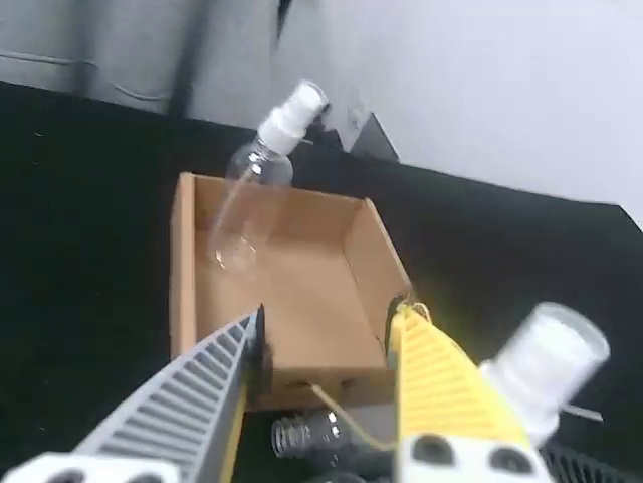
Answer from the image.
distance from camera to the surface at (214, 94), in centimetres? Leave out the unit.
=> 65.2
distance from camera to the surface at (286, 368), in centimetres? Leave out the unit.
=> 24.5
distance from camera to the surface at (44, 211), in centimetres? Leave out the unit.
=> 32.2
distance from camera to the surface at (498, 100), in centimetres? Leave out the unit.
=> 98.6
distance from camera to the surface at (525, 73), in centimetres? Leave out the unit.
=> 93.1
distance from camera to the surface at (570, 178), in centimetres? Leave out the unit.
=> 84.7
